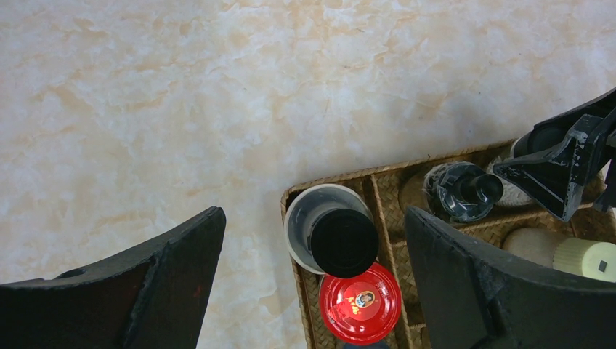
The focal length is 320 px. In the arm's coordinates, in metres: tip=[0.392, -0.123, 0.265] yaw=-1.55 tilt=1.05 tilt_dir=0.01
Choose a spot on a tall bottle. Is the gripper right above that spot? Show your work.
Tall bottle: pixel (463, 190)
Going straight down, the gripper lands at: (313, 215)
Offset right in the picture ≈ 0.134 m
Offset up in the picture ≈ 0.028 m
Picture right, in the arm's axes = (cos(yaw), sin(yaw)) = (cos(-1.55), sin(-1.55)) = (0.021, -1.000)
Picture up, in the arm's axes = (-sin(yaw), cos(yaw)) = (1.000, 0.021)
Move = offset right × picture right + offset up × picture up = 0.134 × (0.021, -1.000) + 0.028 × (1.000, 0.021) = (0.031, -0.133) m
Target = tip + move = (0.392, -0.123) + (0.031, -0.133) = (0.423, -0.256) m
Length of the move = √(0.031² + (-0.133)²) = 0.137 m
Lined up (within 0.02 m)? 0.137 ≥ 0.02, so no
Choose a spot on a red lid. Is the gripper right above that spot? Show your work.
Red lid: pixel (360, 299)
Going straight down, the gripper lands at: (313, 215)
Offset right in the picture ≈ 0.041 m
Offset up in the picture ≈ -0.060 m
Picture right, in the arm's axes = (cos(yaw), sin(yaw)) = (cos(-1.55), sin(-1.55)) = (0.021, -1.000)
Picture up, in the arm's axes = (-sin(yaw), cos(yaw)) = (1.000, 0.021)
Move = offset right × picture right + offset up × picture up = 0.041 × (0.021, -1.000) + (-0.060) × (1.000, 0.021) = (-0.059, -0.042) m
Target = tip + move = (0.392, -0.123) + (-0.059, -0.042) = (0.333, -0.165) m
Length of the move = √((-0.059)² + (-0.042)²) = 0.072 m
Lined up (within 0.02 m)? 0.072 ≥ 0.02, so no
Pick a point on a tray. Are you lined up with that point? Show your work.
Tray: pixel (587, 228)
Going straight down, the gripper lands at: (313, 215)
Offset right in the picture ≈ 0.334 m
Offset up in the picture ≈ -0.002 m
Picture right, in the arm's axes = (cos(yaw), sin(yaw)) = (cos(-1.55), sin(-1.55)) = (0.021, -1.000)
Picture up, in the arm's axes = (-sin(yaw), cos(yaw)) = (1.000, 0.021)
Move = offset right × picture right + offset up × picture up = 0.334 × (0.021, -1.000) + (-0.002) × (1.000, 0.021) = (0.005, -0.334) m
Target = tip + move = (0.392, -0.123) + (0.005, -0.334) = (0.397, -0.457) m
Length of the move = √(0.005² + (-0.334)²) = 0.334 m
Lined up (within 0.02 m)? 0.334 ≥ 0.02, so no
